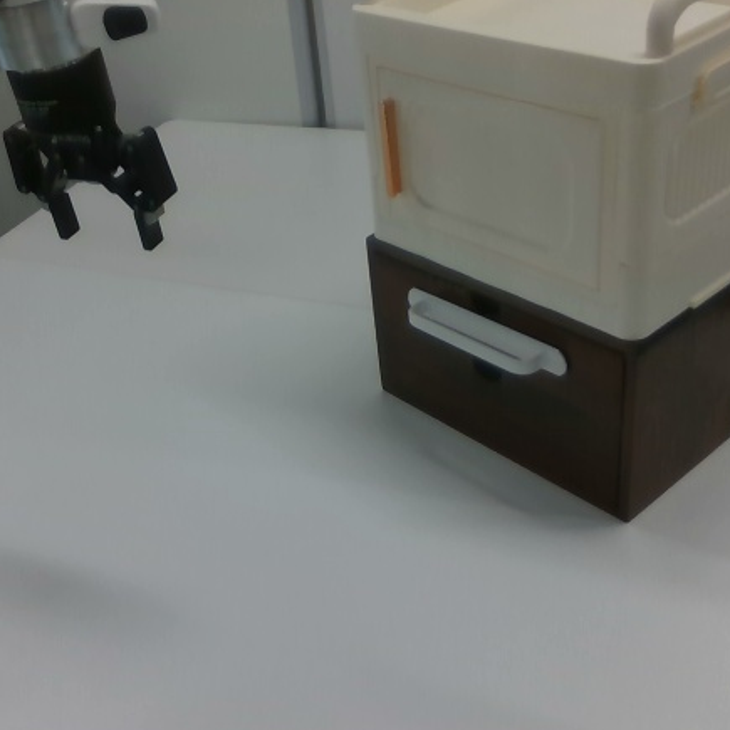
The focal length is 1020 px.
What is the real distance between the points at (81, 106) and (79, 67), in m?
0.029
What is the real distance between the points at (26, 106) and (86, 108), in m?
0.047
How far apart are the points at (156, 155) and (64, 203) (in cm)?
12.4
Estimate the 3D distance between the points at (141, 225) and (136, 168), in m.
0.055
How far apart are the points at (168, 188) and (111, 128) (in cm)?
6.5
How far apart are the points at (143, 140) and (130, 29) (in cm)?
8.3
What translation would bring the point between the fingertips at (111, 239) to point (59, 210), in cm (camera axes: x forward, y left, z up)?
0.0, 4.5, 2.5
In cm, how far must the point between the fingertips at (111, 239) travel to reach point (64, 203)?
5.3
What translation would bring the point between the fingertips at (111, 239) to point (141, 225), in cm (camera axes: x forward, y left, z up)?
-4.4, -3.3, 0.6
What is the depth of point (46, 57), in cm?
75.3
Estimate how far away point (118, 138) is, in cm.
81.1
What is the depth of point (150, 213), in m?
0.842
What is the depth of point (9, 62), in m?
0.761
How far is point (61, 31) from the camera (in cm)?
74.7
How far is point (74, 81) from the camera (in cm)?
77.5
